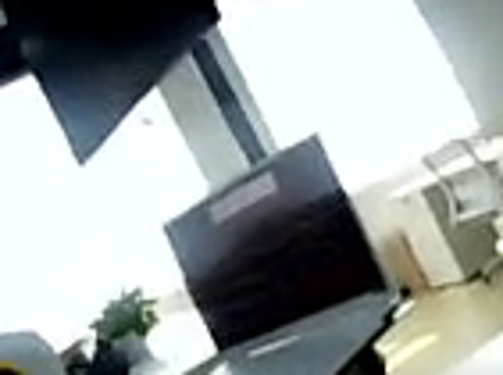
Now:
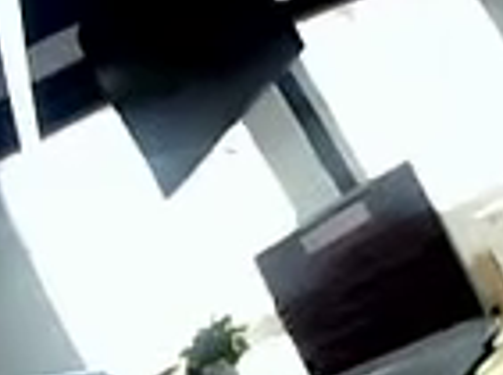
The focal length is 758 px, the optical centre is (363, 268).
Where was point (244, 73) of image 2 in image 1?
[163, 44]
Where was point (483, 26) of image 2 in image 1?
[406, 9]
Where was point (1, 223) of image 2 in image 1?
out of view
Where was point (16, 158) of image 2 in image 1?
out of view
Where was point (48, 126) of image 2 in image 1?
out of view
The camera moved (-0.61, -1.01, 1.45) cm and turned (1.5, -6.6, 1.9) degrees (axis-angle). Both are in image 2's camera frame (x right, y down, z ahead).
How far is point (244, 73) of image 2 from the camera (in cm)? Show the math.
Match in image 1: (163, 44)
Lens distortion: too large to triangulate
Depth ≈ 91.9 cm
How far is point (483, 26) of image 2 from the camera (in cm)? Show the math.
Match in image 1: (406, 9)
Lens distortion: too large to triangulate
Depth ≈ 515.6 cm
